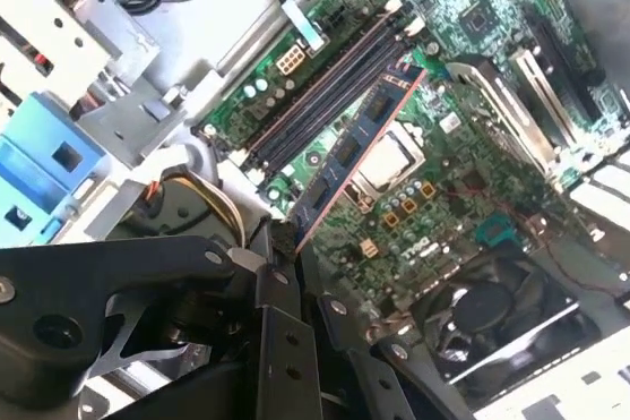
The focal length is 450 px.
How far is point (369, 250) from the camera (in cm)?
39.4
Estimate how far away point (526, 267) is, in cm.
30.5
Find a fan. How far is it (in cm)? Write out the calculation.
Location: (485, 316)
Endpoints: (435, 355), (543, 269)
Span in pixels = sqrt((543 - 435)^2 + (355 - 269)^2) = 138 px
True span: about 9.0 cm
Distance = focal length * true span / span in pixels = 450 * 9.0 / 138 = 29.3 cm
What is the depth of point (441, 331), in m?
0.324
